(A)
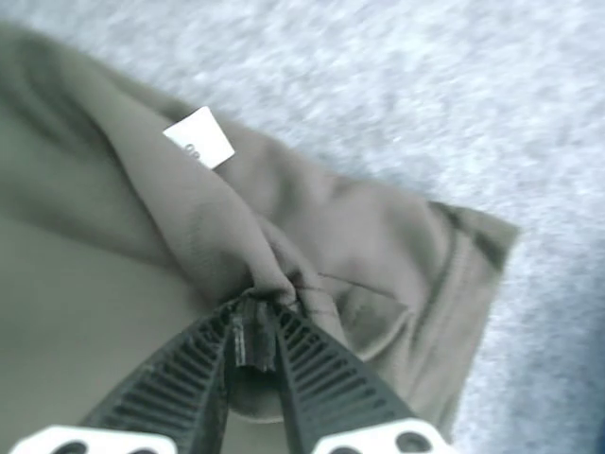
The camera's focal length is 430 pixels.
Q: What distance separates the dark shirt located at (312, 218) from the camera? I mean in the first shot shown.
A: 14.0cm
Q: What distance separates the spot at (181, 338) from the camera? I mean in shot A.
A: 10.3cm
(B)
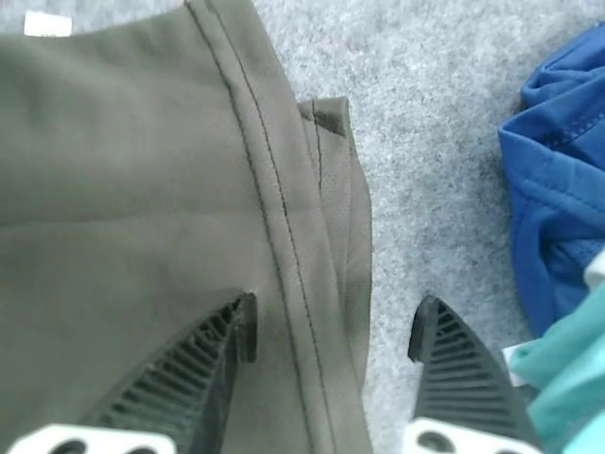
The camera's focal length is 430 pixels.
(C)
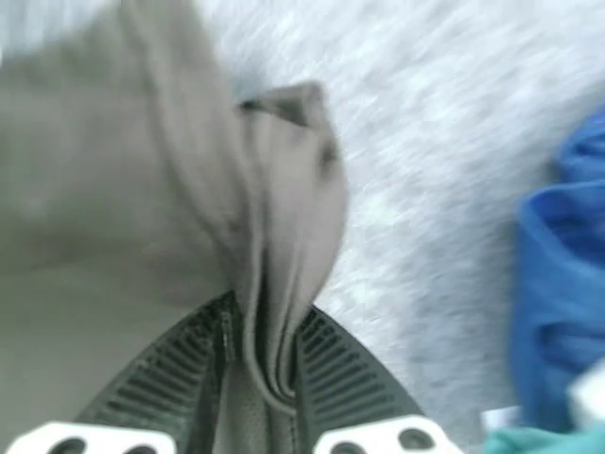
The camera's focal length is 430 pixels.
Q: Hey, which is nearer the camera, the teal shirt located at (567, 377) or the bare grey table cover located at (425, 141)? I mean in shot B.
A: the teal shirt
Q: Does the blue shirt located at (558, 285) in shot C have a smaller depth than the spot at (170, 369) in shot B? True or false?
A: false
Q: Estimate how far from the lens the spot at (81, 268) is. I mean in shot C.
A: 13.7cm
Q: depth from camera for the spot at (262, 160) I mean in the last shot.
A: 13.5cm
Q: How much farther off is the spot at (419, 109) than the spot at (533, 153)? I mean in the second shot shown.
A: 2.7cm
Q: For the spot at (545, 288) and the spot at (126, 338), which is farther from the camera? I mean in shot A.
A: the spot at (545, 288)
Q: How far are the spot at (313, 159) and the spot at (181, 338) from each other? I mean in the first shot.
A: 7.5cm
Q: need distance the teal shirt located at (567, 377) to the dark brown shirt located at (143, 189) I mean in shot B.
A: 13.2cm
